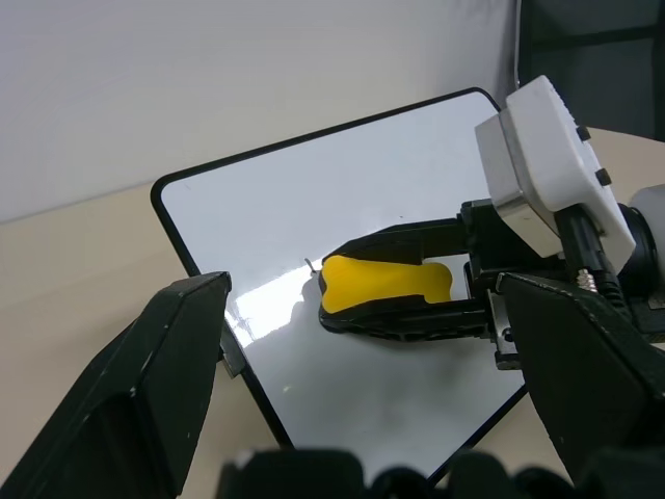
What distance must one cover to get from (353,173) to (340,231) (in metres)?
0.042

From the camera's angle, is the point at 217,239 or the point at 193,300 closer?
the point at 193,300

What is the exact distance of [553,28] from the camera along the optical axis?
0.875 m

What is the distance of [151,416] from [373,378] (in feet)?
0.487

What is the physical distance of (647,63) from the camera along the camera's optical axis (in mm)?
901

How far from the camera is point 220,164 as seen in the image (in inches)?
8.50

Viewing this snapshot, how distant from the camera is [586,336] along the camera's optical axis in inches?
2.78

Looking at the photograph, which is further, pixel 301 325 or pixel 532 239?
pixel 301 325

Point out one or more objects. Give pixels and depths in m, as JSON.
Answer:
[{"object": "eraser", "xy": [380, 287], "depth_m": 0.200}]

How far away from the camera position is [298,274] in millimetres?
207

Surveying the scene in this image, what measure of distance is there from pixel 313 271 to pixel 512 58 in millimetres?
897

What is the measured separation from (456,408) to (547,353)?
0.138 meters

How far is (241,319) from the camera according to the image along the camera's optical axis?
189 mm

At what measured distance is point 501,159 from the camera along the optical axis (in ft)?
0.433

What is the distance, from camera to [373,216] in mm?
238

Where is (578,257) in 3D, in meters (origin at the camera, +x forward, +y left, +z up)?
(0.114, -0.069, -0.002)

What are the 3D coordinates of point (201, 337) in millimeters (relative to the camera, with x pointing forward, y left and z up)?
(83, 26, -17)

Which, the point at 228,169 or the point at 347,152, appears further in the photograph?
the point at 347,152
